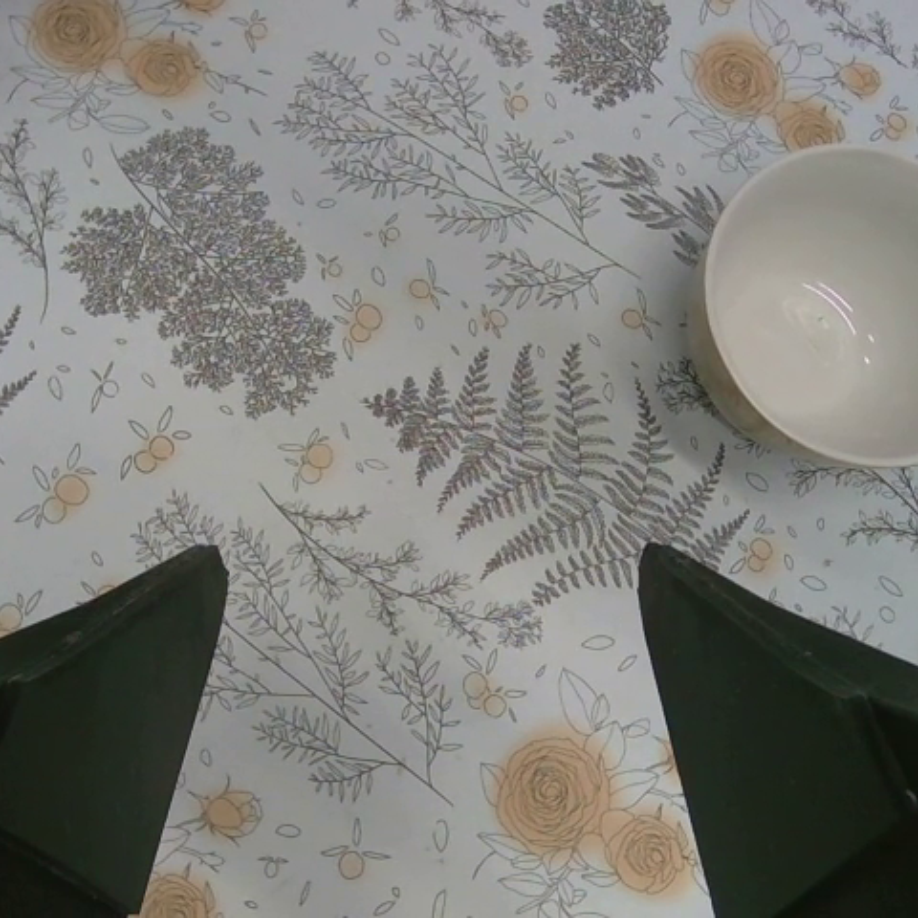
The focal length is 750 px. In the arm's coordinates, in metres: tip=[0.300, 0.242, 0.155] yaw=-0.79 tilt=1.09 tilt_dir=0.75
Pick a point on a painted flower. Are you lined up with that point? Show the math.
Painted flower: pixel (77, 33)
Spot straight below the gripper: (413, 597)
Gap right in the image: about -0.145 m
Gap up in the image: about 0.235 m
Image right, in the arm's axes = (cos(yaw), sin(yaw)) = (cos(-0.79), sin(-0.79)) = (0.704, -0.710)
Image up, in the arm's axes = (-sin(yaw), cos(yaw)) = (0.710, 0.704)
Move = gap right * image right + gap up * image up = -0.145 * (0.704, -0.710) + 0.235 * (0.710, 0.704) = (0.065, 0.268) m
Goal = tip + move = (0.300, 0.242) + (0.065, 0.268) = (0.365, 0.510) m
Distance to move = sqrt(0.065^2 + 0.268^2) = 0.276 m
Lined up (within 0.02 m)? 0.276 >= 0.02, so no
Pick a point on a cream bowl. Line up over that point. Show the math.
Cream bowl: pixel (859, 324)
Spot straight below the gripper: (413, 597)
Gap right in the image: about 0.183 m
Gap up in the image: about 0.111 m
Image right, in the arm's axes = (cos(yaw), sin(yaw)) = (cos(-0.79), sin(-0.79)) = (0.704, -0.710)
Image up, in the arm's axes = (-sin(yaw), cos(yaw)) = (0.710, 0.704)
Move = gap right * image right + gap up * image up = 0.183 * (0.704, -0.710) + 0.111 * (0.710, 0.704) = (0.208, -0.052) m
Goal = tip + move = (0.300, 0.242) + (0.208, -0.052) = (0.508, 0.190) m
Distance to move = sqrt(0.208^2 + (-0.052)^2) = 0.214 m
Lined up before moving (within 0.02 m)? 0.214 >= 0.02, so no
